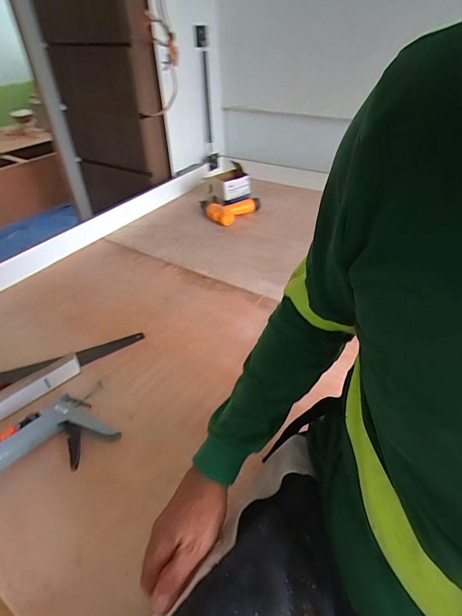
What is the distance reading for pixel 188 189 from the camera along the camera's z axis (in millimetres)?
1465

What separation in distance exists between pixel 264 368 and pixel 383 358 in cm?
20.5

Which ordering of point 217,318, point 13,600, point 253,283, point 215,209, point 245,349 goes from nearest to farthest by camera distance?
point 13,600 → point 245,349 → point 217,318 → point 253,283 → point 215,209

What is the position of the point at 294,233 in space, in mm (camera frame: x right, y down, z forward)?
(215, -253, 1211)

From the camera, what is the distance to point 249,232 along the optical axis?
1.212 m

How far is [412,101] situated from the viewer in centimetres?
18.7

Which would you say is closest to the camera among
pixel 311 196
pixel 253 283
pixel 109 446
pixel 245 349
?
pixel 109 446

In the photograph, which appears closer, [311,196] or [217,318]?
[217,318]

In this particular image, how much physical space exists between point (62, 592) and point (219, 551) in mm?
254

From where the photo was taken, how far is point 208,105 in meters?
1.430

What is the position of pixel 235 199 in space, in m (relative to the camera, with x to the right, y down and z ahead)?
(0.019, -0.419, 1.375)

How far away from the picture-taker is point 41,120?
2313 mm

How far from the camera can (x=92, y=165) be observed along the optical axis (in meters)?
1.523

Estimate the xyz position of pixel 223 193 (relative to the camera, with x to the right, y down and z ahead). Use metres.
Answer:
(-0.029, -0.433, 1.352)

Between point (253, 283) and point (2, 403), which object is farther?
point (253, 283)

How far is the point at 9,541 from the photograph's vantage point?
0.515 m

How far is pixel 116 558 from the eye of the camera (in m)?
0.505

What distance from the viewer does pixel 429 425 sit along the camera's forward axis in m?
0.216

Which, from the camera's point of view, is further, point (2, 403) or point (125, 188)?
point (125, 188)

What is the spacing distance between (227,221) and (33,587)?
105.7 centimetres

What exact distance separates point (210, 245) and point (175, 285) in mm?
241

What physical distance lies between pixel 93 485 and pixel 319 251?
517mm

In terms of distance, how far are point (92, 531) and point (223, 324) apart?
0.496m
